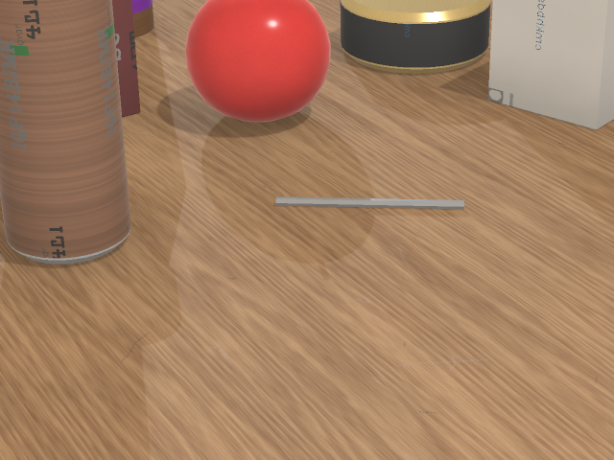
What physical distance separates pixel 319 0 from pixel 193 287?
37.1 centimetres

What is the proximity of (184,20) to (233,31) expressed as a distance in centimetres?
19.3

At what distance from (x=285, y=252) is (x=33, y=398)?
13.7cm

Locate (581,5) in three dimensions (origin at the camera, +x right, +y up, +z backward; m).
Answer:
(0.133, 0.109, -0.659)

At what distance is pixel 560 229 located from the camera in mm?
586

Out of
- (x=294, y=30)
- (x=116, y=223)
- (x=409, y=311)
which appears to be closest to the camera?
(x=409, y=311)

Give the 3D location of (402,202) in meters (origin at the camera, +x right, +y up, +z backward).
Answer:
(0.042, 0.012, -0.605)

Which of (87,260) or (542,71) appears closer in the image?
(87,260)

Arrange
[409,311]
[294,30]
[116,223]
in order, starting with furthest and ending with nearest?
1. [294,30]
2. [116,223]
3. [409,311]

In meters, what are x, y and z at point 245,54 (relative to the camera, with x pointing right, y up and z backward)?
(-0.030, 0.084, -0.654)

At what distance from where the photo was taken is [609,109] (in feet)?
2.244

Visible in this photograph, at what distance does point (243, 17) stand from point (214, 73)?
30 mm

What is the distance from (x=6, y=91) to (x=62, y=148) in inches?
1.21

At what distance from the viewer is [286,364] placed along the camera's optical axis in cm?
49.6

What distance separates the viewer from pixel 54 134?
535 millimetres

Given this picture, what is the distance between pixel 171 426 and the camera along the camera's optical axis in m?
0.463

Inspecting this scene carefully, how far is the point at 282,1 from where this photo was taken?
2.184ft

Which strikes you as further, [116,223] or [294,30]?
[294,30]

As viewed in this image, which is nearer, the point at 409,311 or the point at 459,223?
the point at 409,311

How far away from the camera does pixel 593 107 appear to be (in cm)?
67.6

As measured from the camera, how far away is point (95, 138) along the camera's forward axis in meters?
0.543

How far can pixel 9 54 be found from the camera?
52.2 cm

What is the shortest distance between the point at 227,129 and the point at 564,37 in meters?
0.173
